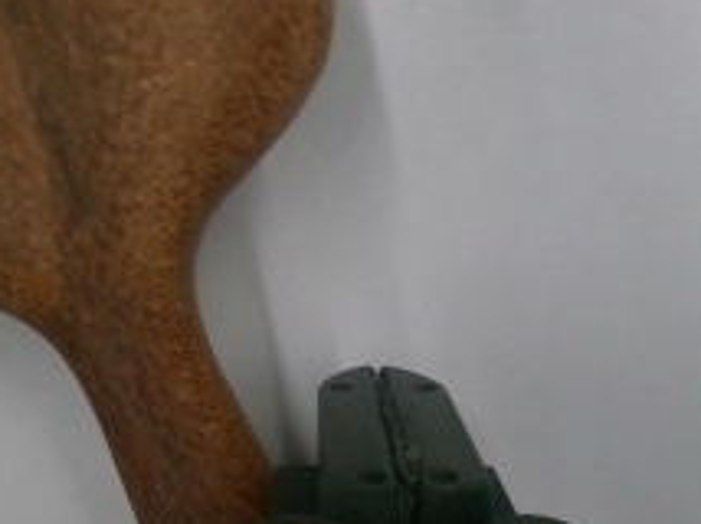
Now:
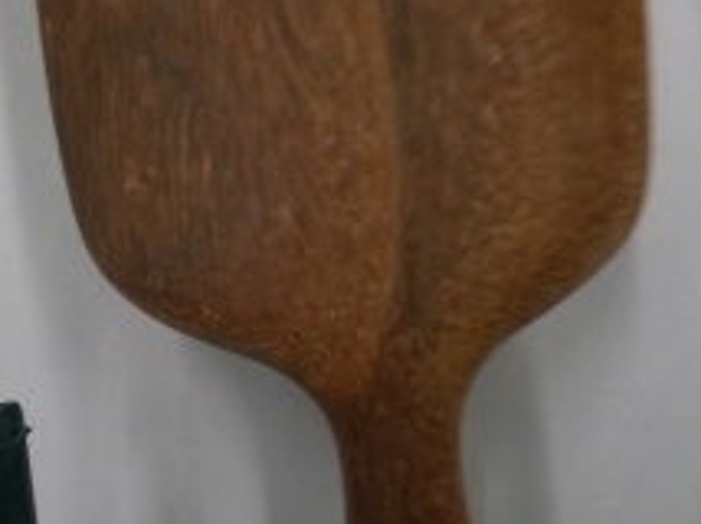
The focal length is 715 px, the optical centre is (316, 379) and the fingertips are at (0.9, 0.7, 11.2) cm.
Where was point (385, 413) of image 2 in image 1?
[93, 318]
